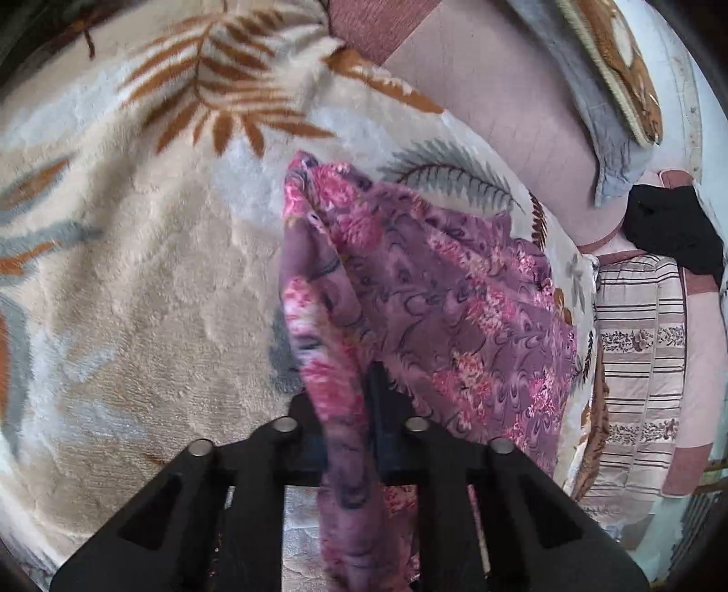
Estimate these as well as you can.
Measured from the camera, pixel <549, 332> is 24.0 cm away.
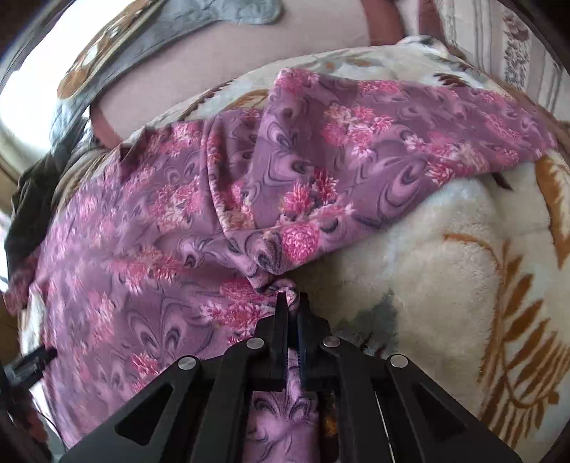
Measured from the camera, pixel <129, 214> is 19.2 cm away.
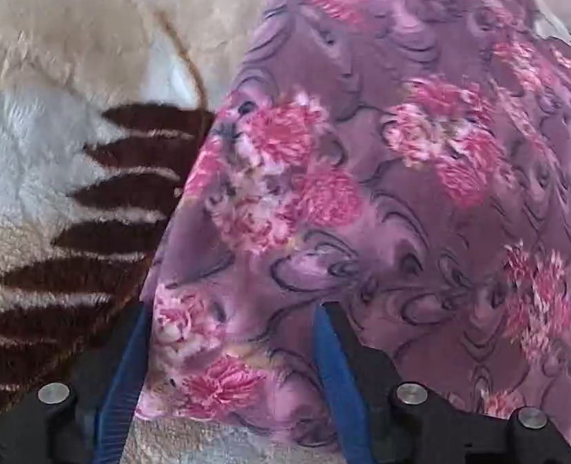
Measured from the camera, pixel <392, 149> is 13.7 cm away.
